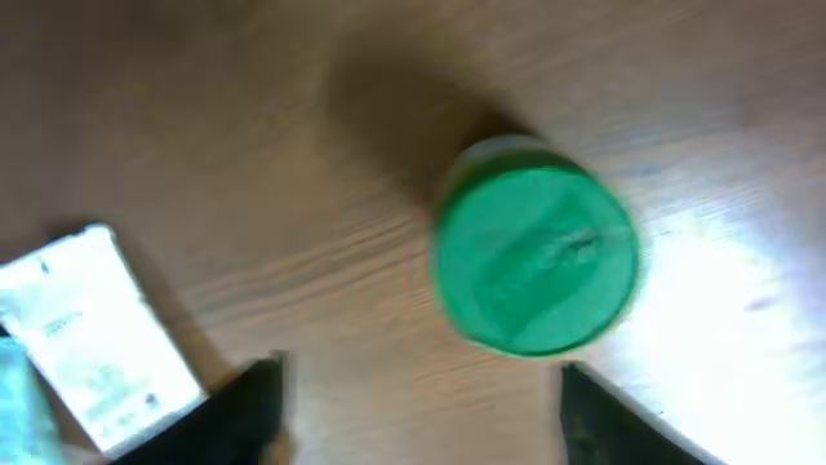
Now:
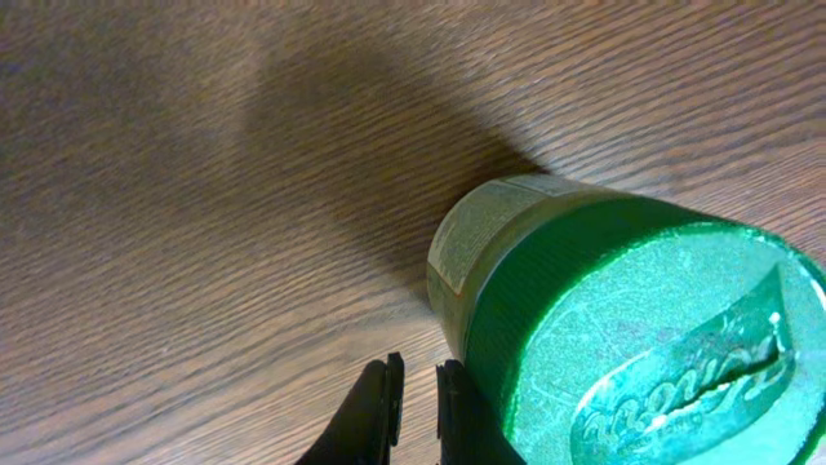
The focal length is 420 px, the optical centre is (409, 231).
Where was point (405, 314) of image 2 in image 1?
hidden
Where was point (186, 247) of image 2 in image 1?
[363, 153]
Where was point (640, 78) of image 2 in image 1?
[724, 25]
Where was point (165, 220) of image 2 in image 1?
[351, 134]
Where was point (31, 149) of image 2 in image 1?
[275, 85]
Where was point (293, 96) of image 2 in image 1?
[442, 46]
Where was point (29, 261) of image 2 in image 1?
[269, 159]
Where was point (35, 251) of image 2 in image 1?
[273, 152]
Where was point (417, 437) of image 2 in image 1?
hidden
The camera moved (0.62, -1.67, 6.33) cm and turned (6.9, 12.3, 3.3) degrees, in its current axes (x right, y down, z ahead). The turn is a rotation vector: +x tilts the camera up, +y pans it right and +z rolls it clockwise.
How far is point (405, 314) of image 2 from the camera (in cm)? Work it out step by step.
Match in image 1: hidden, so can't triangulate
Depth ≈ 15.5 cm
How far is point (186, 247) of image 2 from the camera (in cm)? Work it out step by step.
Match in image 1: (363, 153)
Lens distortion: small
Without the rotation = (363, 153) rotated by (-6.9, -12.3, -3.3) degrees = (266, 208)
Disparity in x = 266 - 186 = 80 px
Pixels from centre = 266 - 409 = -143 px
Depth = (focal length * move right - pixels from centre * move ahead) / disparity = (420 * 0.62 - (-143) * 6.33) / 80 = (260.4 - (-905.19)) / 80 = 1165.59 / 80 = 14.6 cm
